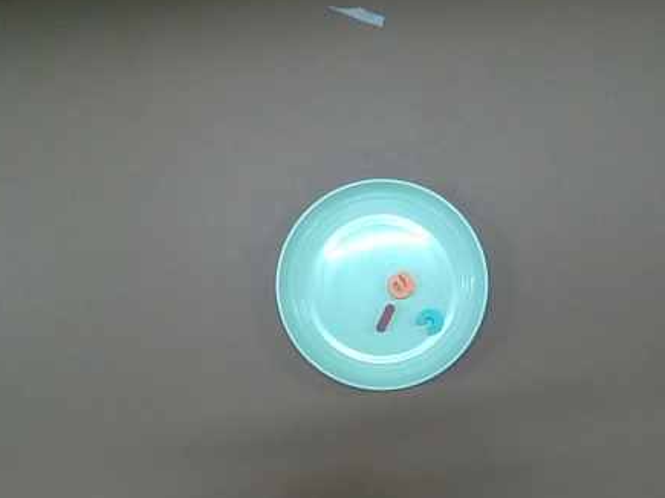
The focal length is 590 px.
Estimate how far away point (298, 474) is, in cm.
58.6
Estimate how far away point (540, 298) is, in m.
0.574
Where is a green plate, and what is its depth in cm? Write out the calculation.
Position in the image: (370, 231)
Opposite edges: (307, 210), (456, 359)
Size in the image = √((456 - 307)² + (359 - 210)²) = 211 px
Physical size ≈ 19.8 cm
Depth = focal length × physical size / size in the image = 590 × 19.8 / 211 = 55.4 cm
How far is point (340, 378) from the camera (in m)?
0.561
